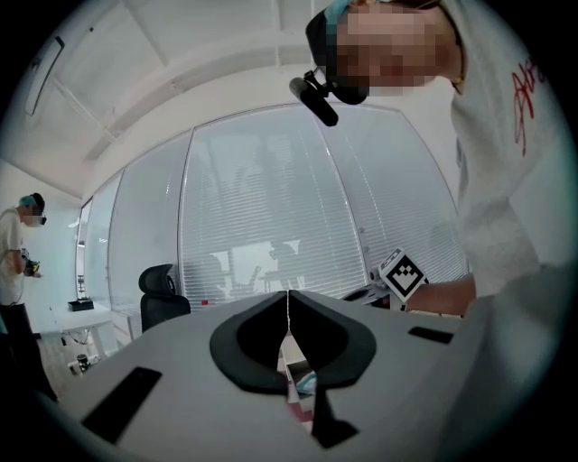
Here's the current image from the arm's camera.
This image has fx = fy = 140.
> I need to know if the spot at pixel x=271, y=218 is closer than 40 inches to the camera.
yes
> Can you tell how far the spot at pixel x=181, y=254 is from the camera?
About 28.6 inches from the camera.
> So is the spot at pixel x=173, y=280 further from the camera than 15 inches, would you say?
yes
> For this image, determine the depth of the spot at pixel x=201, y=297.
Estimated at 26.6 inches.
> Camera distance of the spot at pixel x=219, y=288?
The spot at pixel x=219, y=288 sits about 27.2 inches away.
> Quick one: the spot at pixel x=192, y=156 nearer the lens than the spot at pixel x=378, y=287?
no
> Judging from the image, how far is the spot at pixel x=201, y=297 from the spot at pixel x=271, y=218?
About 24.8 inches, straight-line.
